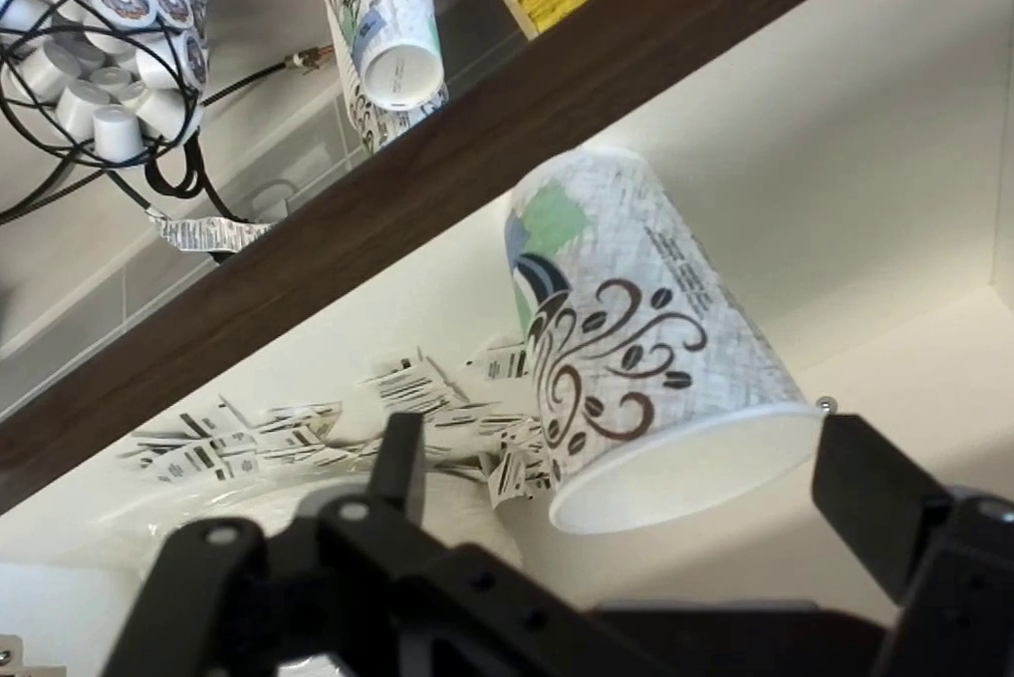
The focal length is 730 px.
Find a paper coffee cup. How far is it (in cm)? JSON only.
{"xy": [681, 422], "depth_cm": 19.2}
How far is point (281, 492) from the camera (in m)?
0.405
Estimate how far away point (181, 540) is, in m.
0.106
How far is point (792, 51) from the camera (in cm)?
23.8
